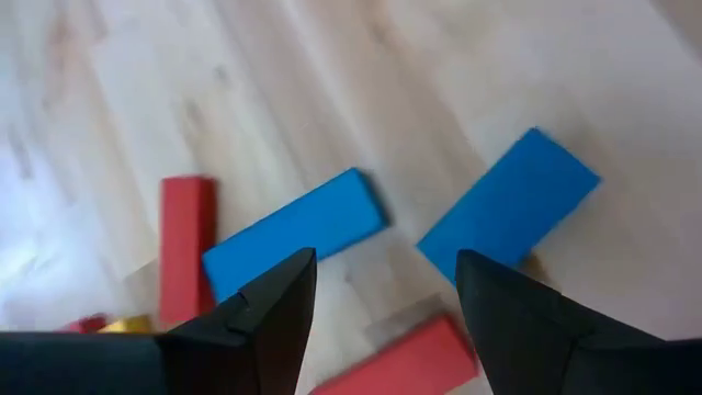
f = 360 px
Moving the blue block @ <538, 182> the least distance sideways to touch a side border, which border, left or right, would it touch? Right.
If I stand where the camera is, which way do I move my hand to go from the blue block @ <538, 182> to the red block @ <189, 192>, left or right? Left.
To drag the yellow block @ <135, 324> toward the middle of the image, which side of it do you hold, right or left? Right.
Would the red block @ <189, 192> need a longer hook than the blue block @ <538, 182> to pull it in to the camera? Yes.
If a flash went off at the camera, which object would its light reach first, the red block @ <189, 192> or the blue block @ <538, 182>? The blue block.
Which half of the picture (left or right) would you mask so that the yellow block @ <135, 324> stays visible? Right.
